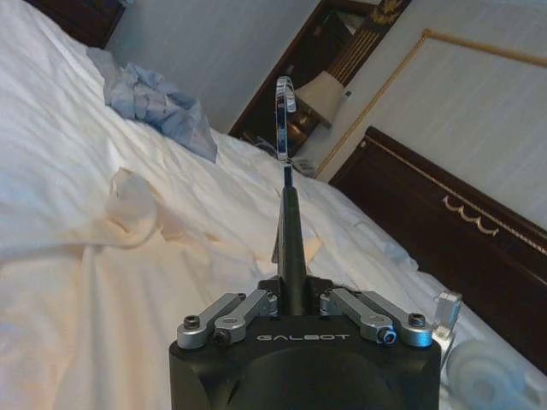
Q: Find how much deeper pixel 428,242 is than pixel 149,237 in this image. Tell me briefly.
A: The front-to-back separation from pixel 149,237 back to pixel 428,242 is 4.9 feet.
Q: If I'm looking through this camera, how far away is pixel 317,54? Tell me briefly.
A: From the lens, pixel 317,54 is about 11.8 feet away.
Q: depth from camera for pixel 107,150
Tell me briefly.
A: The distance between the lens and pixel 107,150 is 2.2 feet.
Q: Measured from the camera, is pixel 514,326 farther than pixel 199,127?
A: yes
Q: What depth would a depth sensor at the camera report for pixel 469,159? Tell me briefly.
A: The distance between the lens and pixel 469,159 is 6.6 feet.
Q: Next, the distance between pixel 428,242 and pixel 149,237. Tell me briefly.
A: In the real scene, pixel 428,242 and pixel 149,237 are separated by 6.1 feet, point to point.
